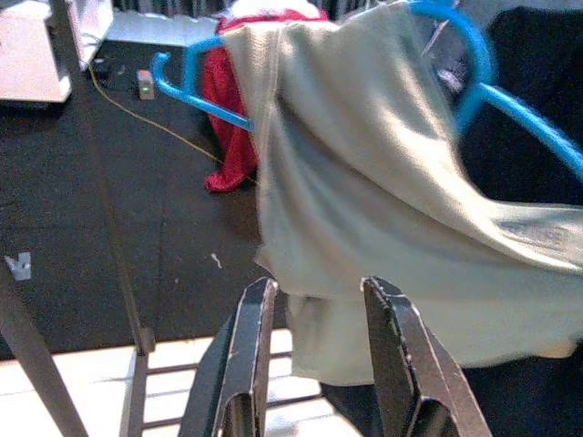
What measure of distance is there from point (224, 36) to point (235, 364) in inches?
7.56

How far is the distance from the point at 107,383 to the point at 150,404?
0.404ft

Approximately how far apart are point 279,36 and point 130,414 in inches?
31.11

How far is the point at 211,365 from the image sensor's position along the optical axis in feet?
0.249

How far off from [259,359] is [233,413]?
1.2cm

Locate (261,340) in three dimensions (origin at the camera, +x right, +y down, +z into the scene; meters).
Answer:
(-0.007, 0.027, 0.081)

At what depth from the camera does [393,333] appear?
0.084 metres

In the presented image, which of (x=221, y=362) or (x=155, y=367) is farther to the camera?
(x=155, y=367)

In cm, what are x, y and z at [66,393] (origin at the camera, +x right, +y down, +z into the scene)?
(-22.0, 16.8, 35.3)

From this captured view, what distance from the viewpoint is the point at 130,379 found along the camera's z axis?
0.848 metres

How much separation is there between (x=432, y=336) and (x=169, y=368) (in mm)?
917

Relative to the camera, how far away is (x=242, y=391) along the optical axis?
0.223ft

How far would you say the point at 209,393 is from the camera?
6.9 cm

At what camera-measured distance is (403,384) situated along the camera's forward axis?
0.244 feet

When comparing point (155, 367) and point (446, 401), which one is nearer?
point (446, 401)

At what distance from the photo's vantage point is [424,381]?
0.070 m

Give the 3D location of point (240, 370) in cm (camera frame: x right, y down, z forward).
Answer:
(-1.1, 3.0, 7.2)

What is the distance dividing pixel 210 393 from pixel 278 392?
890 mm

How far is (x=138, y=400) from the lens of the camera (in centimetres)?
75.9

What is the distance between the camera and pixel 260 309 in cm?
8.9
